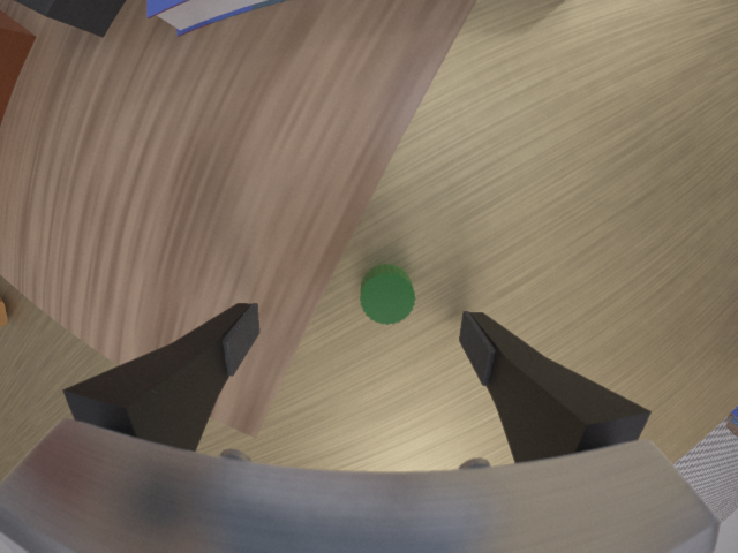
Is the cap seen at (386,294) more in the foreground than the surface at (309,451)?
yes
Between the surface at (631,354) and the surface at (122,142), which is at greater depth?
surface at (631,354)
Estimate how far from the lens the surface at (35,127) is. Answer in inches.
4.1
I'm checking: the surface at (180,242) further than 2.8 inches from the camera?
yes
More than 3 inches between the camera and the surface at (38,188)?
yes
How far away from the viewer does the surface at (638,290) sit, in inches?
5.1
